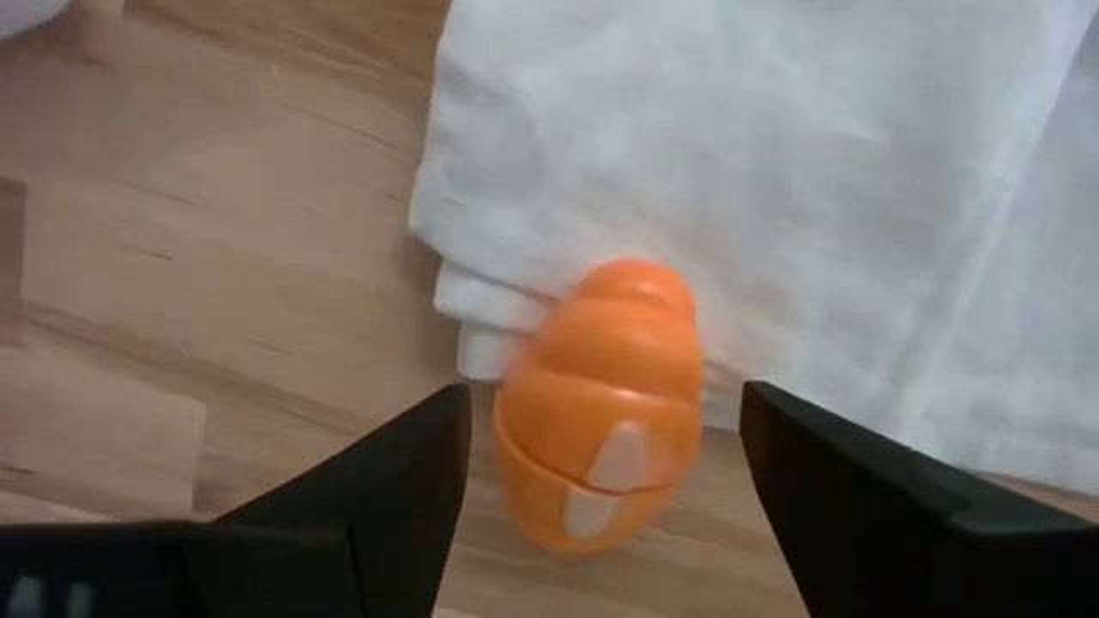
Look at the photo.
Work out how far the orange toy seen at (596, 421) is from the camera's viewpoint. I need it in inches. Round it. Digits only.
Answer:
4
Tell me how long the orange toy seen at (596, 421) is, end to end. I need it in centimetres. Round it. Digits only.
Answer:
6
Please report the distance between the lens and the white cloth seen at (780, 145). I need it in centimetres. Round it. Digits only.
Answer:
12
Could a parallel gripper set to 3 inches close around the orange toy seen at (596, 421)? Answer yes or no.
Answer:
yes
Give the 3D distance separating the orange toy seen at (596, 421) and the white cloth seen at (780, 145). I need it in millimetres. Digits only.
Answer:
70
